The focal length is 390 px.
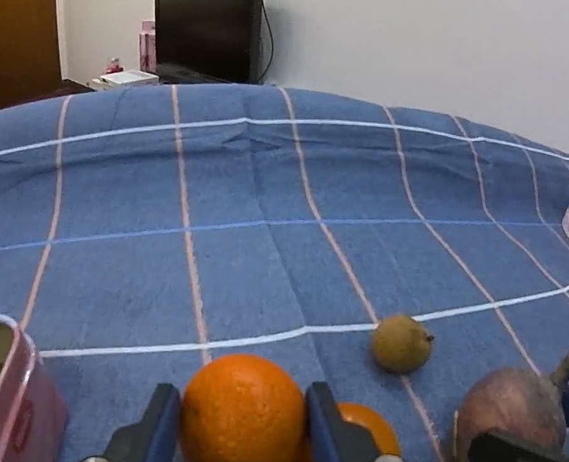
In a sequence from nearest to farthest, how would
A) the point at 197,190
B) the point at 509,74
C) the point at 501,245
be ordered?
1. the point at 197,190
2. the point at 501,245
3. the point at 509,74

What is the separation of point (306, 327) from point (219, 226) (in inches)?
3.65

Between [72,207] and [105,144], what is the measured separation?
53 mm

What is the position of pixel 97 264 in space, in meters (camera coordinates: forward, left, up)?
(0.196, 0.105, -0.016)

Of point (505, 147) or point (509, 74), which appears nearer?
point (505, 147)

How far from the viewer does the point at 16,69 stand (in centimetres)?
300.5

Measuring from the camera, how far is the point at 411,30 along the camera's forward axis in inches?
41.73

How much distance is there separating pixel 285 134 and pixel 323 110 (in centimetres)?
4.3

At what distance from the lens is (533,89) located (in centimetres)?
84.5

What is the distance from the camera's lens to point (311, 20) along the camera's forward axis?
132.4 centimetres

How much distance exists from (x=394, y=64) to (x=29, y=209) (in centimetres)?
120.9

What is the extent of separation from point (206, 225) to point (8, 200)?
0.497 feet

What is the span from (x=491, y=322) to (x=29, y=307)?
0.858 feet

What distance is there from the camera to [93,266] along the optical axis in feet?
0.639

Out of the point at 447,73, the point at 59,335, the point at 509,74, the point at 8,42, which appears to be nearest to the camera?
the point at 59,335

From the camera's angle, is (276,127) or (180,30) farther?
(180,30)

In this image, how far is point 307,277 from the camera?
0.211m

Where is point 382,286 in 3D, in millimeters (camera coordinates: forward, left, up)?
(215, -57, -30)

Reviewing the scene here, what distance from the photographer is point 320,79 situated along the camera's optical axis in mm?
1398

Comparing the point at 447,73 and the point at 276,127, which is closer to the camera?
the point at 276,127

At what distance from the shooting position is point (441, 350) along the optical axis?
179 millimetres

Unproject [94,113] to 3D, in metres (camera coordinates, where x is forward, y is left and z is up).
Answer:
(0.259, 0.141, 0.096)

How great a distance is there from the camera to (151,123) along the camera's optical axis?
26.5 cm
